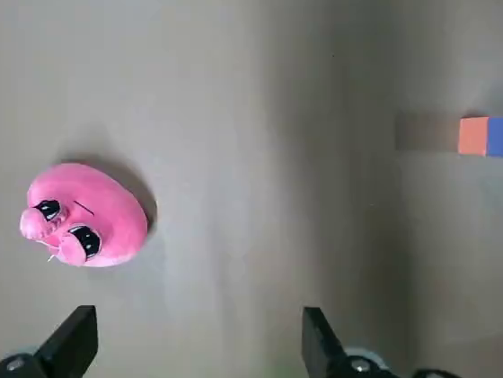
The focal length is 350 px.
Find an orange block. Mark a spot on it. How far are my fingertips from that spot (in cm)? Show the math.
Where the fingertips would meet: at (202, 311), depth ~ 15.6 cm
Orange block: at (473, 130), depth ~ 56.7 cm
Ahead = object depth - fingertip depth = 56.7 - 15.6 = 41.1 cm
Right of the fingertips ~ 42.4 cm
Down from the fingertips ~ -16.1 cm
Total distance = sqrt(ahead**2 + right**2 + down**2) = sqrt(41.1**2 + 42.4**2 + (-16.1)**2) = 61.2 cm
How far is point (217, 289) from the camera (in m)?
0.661
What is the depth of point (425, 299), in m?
0.664
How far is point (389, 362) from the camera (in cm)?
68.9
